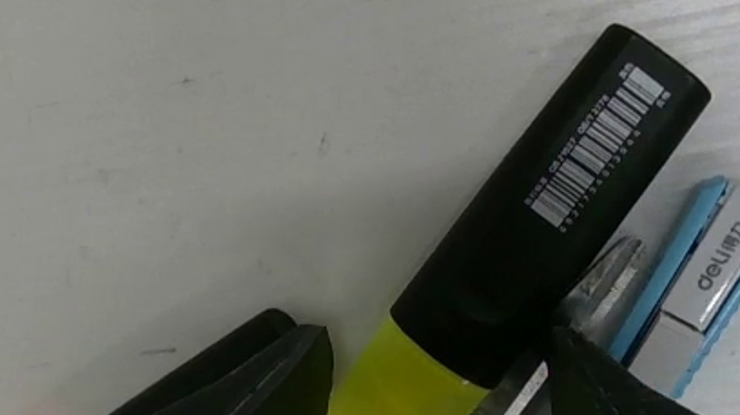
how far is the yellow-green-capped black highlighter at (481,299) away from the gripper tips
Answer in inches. approx. 0.6 inches
